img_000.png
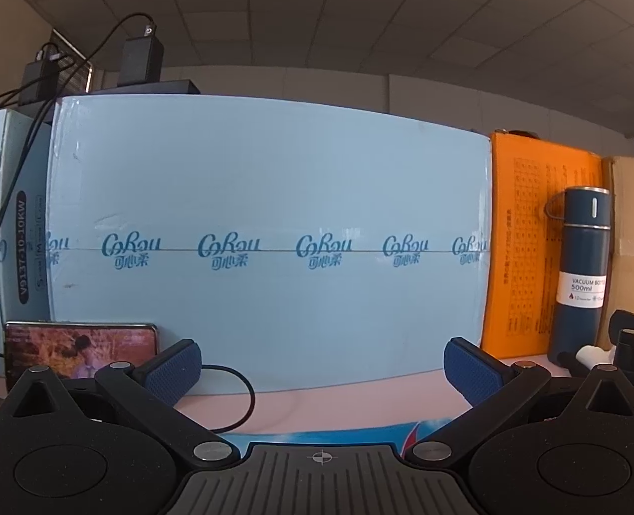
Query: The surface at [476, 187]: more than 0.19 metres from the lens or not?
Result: yes
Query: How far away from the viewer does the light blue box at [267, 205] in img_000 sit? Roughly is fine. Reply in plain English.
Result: The camera is 0.32 metres from the light blue box at [267, 205] in img_000.
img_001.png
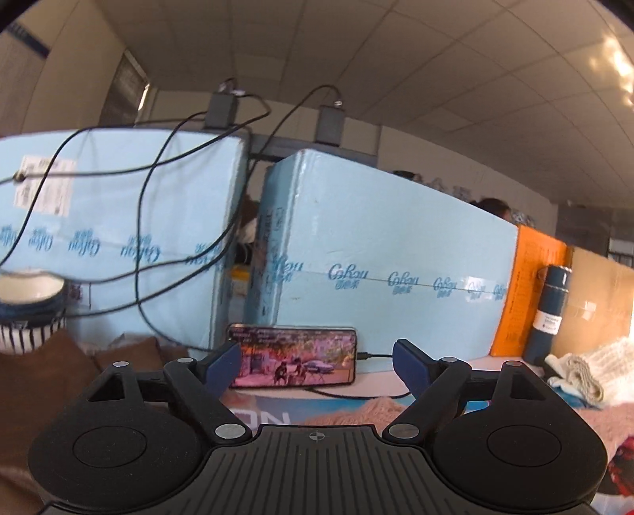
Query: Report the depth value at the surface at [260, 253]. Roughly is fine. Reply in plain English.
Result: It's about 0.42 metres away.
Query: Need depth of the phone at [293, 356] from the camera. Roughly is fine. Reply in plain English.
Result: The camera is 0.33 metres from the phone at [293, 356].
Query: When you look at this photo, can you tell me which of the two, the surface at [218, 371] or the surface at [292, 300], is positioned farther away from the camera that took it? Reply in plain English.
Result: That's the surface at [292, 300].
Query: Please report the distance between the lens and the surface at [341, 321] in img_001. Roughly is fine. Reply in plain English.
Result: It's about 0.36 metres away.
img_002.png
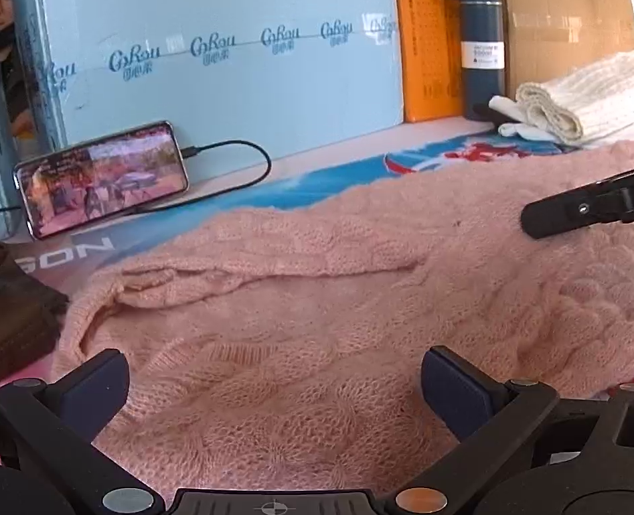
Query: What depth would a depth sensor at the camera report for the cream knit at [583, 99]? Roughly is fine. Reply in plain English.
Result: It's roughly 0.49 metres from the lens.
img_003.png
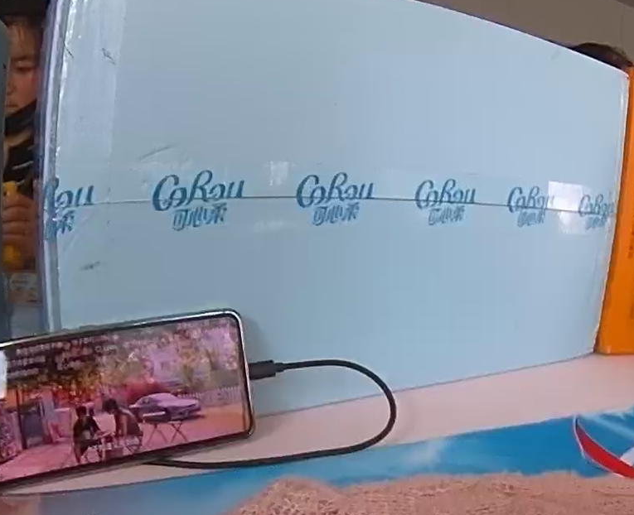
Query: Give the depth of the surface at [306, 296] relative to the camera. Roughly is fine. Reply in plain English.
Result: That's 0.38 metres.
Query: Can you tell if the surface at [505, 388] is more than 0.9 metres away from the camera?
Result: no
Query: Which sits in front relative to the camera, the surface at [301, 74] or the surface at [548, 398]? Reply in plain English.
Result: Pretty sure it's the surface at [301, 74].
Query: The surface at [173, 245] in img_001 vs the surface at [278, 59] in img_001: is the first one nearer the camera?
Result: yes
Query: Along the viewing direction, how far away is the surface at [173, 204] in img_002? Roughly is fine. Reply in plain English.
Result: Around 0.44 metres.
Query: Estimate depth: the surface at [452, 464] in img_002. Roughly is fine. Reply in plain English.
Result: Around 0.07 metres.
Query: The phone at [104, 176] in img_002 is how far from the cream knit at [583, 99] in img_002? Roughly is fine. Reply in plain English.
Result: 0.51 metres or so.
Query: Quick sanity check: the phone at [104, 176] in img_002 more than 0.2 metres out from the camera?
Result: yes
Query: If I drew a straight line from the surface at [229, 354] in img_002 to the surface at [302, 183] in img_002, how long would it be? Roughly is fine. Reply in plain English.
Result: Estimated: 0.28 metres.
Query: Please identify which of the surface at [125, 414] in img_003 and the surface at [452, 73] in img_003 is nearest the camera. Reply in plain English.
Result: The surface at [125, 414] in img_003 is closest.
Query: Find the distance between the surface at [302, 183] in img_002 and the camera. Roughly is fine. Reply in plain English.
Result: It's roughly 0.47 metres from the lens.
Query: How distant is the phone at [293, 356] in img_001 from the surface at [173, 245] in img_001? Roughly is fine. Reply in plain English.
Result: I'd say 0.19 metres.
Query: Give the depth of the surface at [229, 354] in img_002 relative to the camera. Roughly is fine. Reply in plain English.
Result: That's 0.21 metres.
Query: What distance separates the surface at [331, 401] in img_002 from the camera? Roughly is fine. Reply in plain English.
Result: Close to 0.17 metres.
